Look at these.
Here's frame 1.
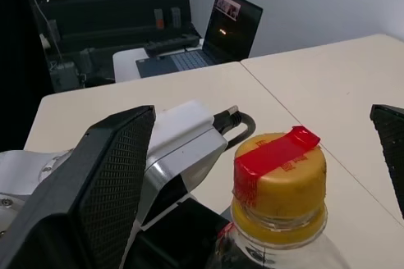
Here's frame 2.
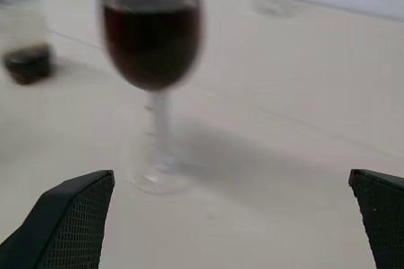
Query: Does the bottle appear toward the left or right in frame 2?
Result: Left
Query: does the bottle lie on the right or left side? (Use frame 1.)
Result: Right
